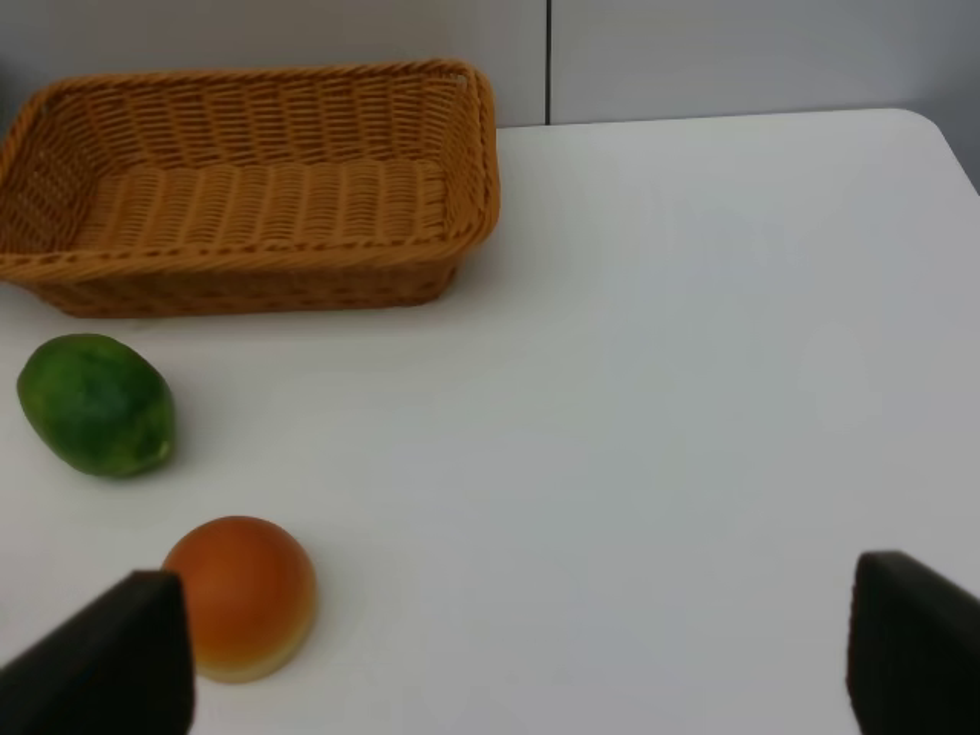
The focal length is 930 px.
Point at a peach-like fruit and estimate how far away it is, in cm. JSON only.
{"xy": [242, 594], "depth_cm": 37.6}
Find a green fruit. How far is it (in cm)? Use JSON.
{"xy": [97, 405], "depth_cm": 43.9}
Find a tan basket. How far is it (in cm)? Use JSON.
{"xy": [253, 190], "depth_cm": 63.9}
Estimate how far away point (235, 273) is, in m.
0.490
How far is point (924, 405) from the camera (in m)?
0.498
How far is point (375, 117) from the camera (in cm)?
64.4
